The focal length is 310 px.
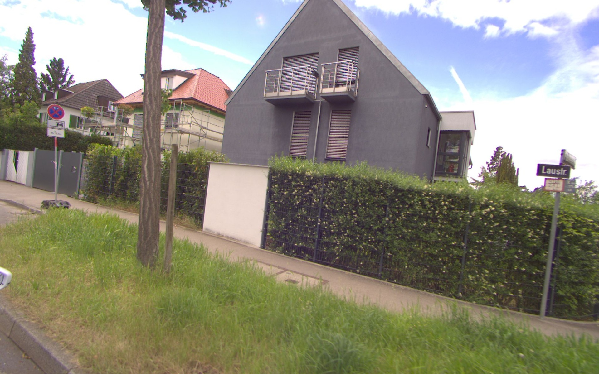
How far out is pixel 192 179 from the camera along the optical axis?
844cm

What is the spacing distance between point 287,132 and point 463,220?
1166 centimetres

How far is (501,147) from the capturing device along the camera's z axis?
1936 inches

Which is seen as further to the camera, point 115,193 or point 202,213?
point 115,193

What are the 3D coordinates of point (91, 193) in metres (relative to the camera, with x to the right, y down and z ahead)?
(-7.57, -0.08, 11.14)

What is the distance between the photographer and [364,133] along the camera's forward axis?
13570 millimetres

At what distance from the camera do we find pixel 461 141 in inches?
603

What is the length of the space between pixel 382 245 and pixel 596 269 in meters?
3.69

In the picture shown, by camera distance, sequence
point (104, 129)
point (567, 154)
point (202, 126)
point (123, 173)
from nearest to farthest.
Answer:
point (567, 154)
point (123, 173)
point (202, 126)
point (104, 129)

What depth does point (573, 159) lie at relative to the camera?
4766mm

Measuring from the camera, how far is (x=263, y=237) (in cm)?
684

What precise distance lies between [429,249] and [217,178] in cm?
507

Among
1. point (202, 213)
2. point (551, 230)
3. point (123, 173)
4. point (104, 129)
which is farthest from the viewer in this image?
point (104, 129)

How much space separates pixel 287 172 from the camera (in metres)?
6.65

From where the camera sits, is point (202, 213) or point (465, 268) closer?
point (465, 268)

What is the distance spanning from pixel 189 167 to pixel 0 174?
14.2 meters

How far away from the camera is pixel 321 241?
625 centimetres

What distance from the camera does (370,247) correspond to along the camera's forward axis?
570cm

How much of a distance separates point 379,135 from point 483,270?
872 centimetres

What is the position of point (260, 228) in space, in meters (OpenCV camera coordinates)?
(-0.90, 0.71, 6.86)

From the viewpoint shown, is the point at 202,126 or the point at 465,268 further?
the point at 202,126

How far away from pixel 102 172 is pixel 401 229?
1019 centimetres

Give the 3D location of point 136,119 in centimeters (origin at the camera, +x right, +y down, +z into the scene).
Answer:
(-1285, -570, 2409)
